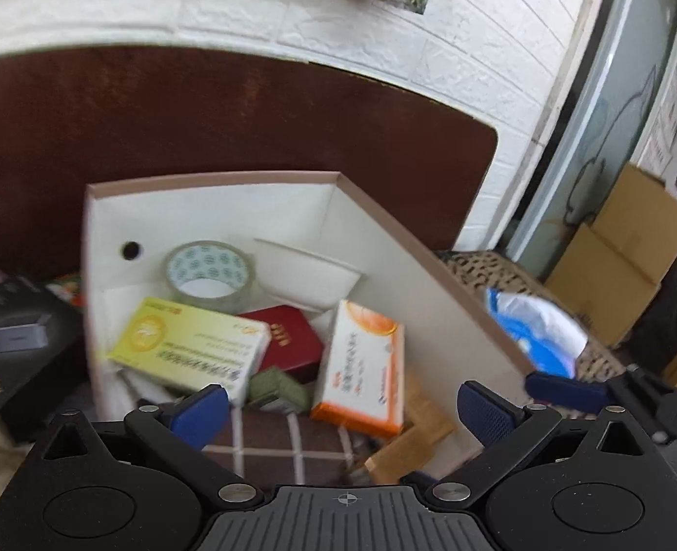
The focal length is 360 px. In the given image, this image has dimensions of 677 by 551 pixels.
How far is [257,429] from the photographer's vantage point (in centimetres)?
22.3

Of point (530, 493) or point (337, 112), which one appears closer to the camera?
point (530, 493)

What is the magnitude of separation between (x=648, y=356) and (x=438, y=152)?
182.6cm

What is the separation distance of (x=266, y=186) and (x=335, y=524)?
0.342 m

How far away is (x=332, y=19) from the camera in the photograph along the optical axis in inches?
12.57

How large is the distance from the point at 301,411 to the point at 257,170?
23.6cm

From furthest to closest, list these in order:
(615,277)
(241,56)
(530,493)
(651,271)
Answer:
(615,277) → (651,271) → (241,56) → (530,493)

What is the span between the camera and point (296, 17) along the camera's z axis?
0.299m

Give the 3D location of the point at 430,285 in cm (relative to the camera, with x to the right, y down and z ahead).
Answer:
(8.1, 0.8, 31.6)

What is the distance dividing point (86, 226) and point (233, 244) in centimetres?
17.8

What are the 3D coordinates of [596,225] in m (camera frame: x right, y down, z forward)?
(0.870, -0.183, 1.002)

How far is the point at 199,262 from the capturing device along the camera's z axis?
0.353m

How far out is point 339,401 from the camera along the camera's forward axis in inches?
9.89

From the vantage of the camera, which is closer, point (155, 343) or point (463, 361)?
point (155, 343)

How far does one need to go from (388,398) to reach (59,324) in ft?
0.823

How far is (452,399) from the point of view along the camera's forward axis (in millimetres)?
298

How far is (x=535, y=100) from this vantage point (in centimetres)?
59.4

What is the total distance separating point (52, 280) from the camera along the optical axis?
0.924 ft

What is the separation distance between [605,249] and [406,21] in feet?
3.427

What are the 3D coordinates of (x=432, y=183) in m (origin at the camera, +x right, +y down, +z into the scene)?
(0.136, -0.134, 0.506)

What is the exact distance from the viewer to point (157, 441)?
0.074 m

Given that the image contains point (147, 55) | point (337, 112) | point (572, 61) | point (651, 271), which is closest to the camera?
point (147, 55)

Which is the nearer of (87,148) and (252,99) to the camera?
(87,148)
